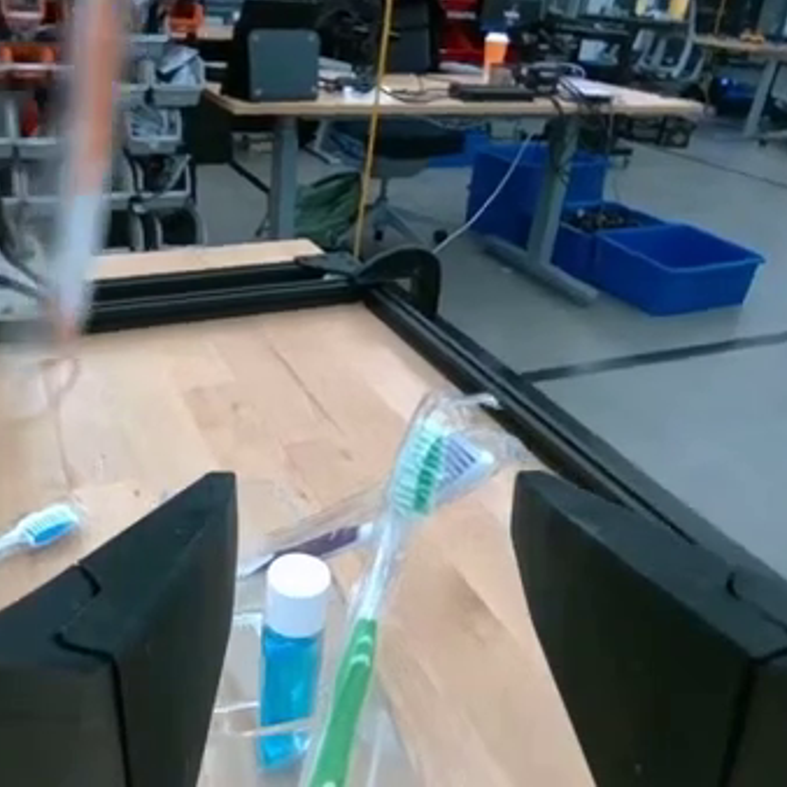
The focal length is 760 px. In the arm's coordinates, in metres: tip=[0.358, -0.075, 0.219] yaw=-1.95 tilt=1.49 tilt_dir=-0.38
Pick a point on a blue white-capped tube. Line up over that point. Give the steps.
Blue white-capped tube: pixel (294, 620)
Where the gripper would land: below the image
Offset right in the image: about -0.010 m
Offset up in the image: about 0.108 m
Image right, in the arm's axes = (cos(yaw), sin(yaw)) = (cos(-1.95), sin(-1.95)) = (-0.370, -0.929)
Image up, in the arm's axes = (-sin(yaw), cos(yaw)) = (0.929, -0.370)
Move = offset right * image right + offset up * image up = -0.010 * (-0.370, -0.929) + 0.108 * (0.929, -0.370) = (0.104, -0.031) m
Target = tip + move = (0.358, -0.075) + (0.104, -0.031) = (0.462, -0.106) m
Distance to move = sqrt(0.104^2 + (-0.031)^2) = 0.109 m
Lined up before the move (within 0.02 m)? 0.109 >= 0.02, so no
